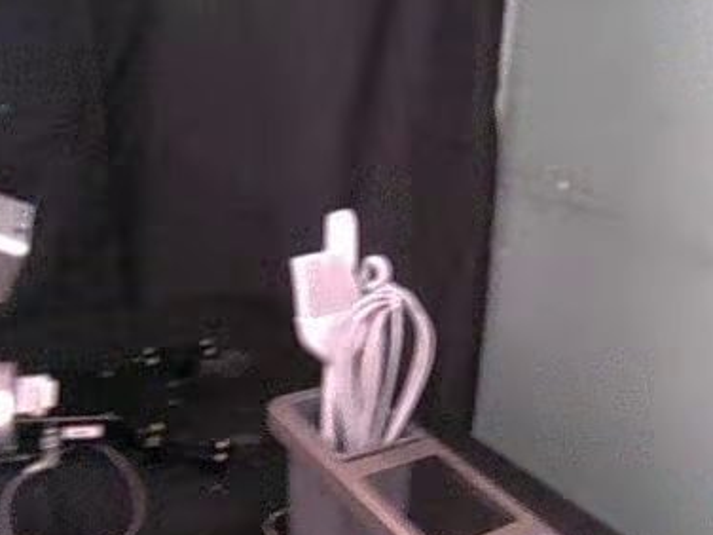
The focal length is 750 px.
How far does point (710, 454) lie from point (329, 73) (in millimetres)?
634

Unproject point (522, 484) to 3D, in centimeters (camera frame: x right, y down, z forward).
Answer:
(14.0, 18.3, 61.1)

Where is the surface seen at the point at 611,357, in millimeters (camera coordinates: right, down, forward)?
(316, 112, 901)

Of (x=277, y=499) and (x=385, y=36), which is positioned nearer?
(x=277, y=499)

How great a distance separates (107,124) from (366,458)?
2.003 ft

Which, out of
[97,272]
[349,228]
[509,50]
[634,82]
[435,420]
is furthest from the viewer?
[509,50]

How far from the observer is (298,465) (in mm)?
402

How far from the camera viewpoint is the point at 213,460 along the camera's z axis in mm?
475

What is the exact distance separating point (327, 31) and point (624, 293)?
18.61 inches

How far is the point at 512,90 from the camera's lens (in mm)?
978

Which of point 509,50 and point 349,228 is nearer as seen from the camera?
point 349,228

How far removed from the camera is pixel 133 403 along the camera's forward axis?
496 millimetres

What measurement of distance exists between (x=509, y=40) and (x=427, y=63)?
0.111 m

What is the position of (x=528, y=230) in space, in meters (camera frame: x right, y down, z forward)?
(0.229, -0.049, 0.988)

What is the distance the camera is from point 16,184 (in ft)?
2.690

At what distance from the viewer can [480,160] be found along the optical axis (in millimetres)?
989

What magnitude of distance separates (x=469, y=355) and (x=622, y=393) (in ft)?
0.811

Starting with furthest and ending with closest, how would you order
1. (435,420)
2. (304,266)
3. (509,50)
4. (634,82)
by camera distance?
(509,50) > (634,82) > (435,420) > (304,266)

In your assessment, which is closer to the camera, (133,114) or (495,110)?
(133,114)

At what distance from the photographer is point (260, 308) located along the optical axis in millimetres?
971

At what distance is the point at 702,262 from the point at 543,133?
0.267 m

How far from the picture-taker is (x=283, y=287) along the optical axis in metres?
1.025

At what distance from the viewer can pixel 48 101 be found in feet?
2.642
